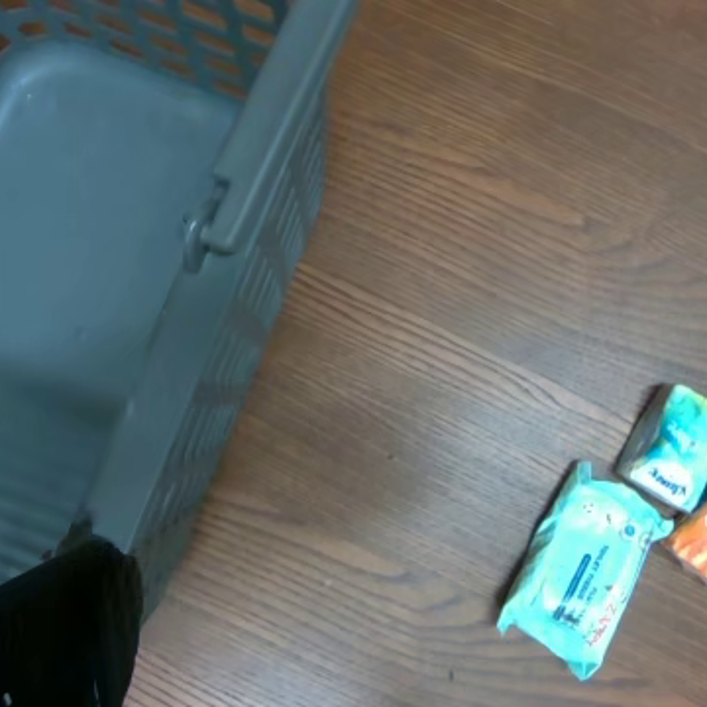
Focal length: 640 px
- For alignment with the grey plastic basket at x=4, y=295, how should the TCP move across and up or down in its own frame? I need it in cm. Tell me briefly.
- Shift 28.3 cm to the left and 7.4 cm down.
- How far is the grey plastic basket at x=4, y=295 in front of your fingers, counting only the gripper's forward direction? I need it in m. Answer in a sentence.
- The approach depth from the fingertips to the grey plastic basket at x=4, y=295 is about 0.316 m.
